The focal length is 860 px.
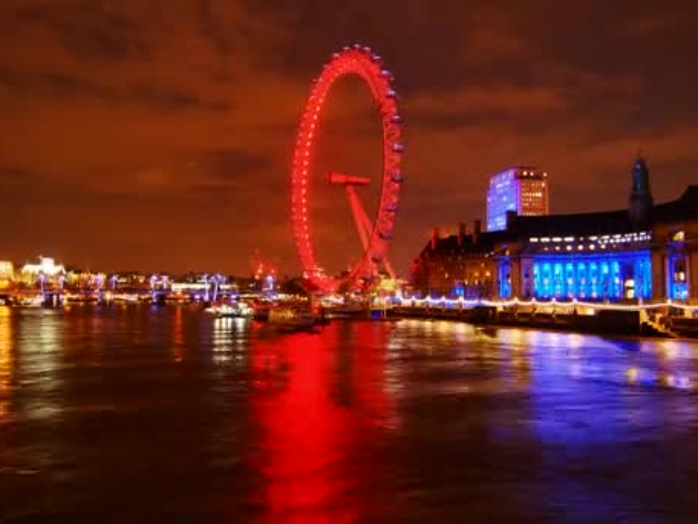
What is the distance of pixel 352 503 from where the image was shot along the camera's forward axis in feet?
44.3

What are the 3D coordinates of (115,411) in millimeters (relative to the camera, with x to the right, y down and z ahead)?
(-6585, 4211, 24352)

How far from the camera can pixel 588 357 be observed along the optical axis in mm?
44325

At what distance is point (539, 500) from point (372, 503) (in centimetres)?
267

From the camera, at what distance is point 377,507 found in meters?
13.2

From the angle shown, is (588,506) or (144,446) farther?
(144,446)

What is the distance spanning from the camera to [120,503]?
13.7m

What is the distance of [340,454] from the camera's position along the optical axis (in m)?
17.6

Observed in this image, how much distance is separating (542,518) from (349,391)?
53.7 feet

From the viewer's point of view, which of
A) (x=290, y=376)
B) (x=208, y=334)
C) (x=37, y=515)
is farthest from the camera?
(x=208, y=334)

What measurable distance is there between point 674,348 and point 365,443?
3795cm

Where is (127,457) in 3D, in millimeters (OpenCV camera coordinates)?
(-4480, 3954, 17484)

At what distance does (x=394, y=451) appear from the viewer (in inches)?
706

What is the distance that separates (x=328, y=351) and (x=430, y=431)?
96.1ft

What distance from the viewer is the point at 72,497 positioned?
1403 cm

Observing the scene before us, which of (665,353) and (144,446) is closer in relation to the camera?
(144,446)

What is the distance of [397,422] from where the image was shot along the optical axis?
22.0m

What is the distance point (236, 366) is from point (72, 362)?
8.94 m

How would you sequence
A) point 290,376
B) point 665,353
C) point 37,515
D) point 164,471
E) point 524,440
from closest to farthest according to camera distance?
1. point 37,515
2. point 164,471
3. point 524,440
4. point 290,376
5. point 665,353

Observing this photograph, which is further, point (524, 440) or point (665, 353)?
point (665, 353)

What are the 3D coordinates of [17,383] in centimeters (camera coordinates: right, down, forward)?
(-1206, 443, 3139)

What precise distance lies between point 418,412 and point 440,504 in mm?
10144

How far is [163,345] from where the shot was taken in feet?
190
